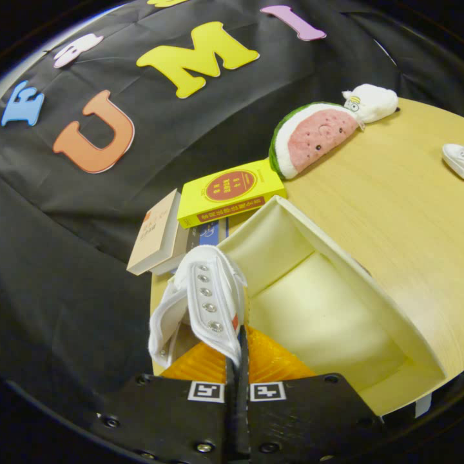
Q: Give me a length estimate for the top book at (230, 192).
A: 128 millimeters
B: 257 millimeters
C: 182 millimeters
A: B: 257 millimeters
Q: whats closer to the camera the top book at (230, 192) or the soft white shoe at (204, 297)
A: the top book
B: the soft white shoe
A: B: the soft white shoe
Q: What's the depth of the small plush at (313, 129) in this frame?
A: 419 millimeters
B: 270 millimeters
A: A: 419 millimeters
